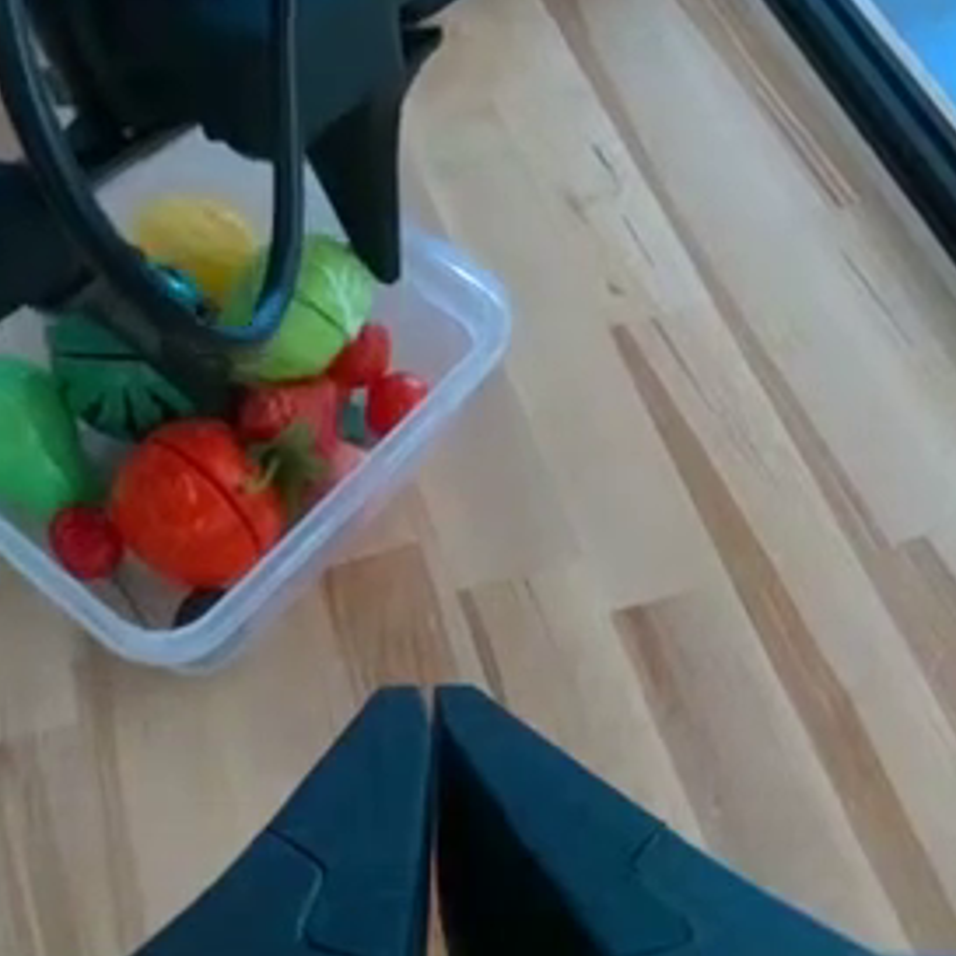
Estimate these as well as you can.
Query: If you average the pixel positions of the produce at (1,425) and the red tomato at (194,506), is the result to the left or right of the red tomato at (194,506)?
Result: left
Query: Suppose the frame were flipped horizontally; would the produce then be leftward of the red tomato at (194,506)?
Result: no
